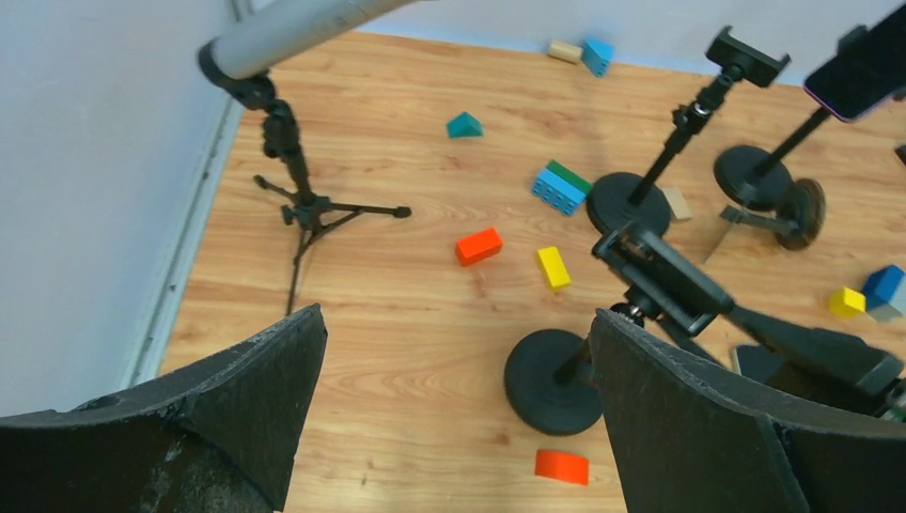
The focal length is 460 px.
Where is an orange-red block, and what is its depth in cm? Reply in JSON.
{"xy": [480, 246], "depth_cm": 53.4}
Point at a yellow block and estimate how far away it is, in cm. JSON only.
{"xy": [548, 255], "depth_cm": 55.3}
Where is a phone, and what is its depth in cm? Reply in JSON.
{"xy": [860, 77], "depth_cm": 47.2}
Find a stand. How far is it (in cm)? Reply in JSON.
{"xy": [624, 200], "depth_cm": 60.0}
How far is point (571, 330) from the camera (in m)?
0.527
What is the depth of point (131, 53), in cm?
46.4
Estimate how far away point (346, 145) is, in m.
0.610
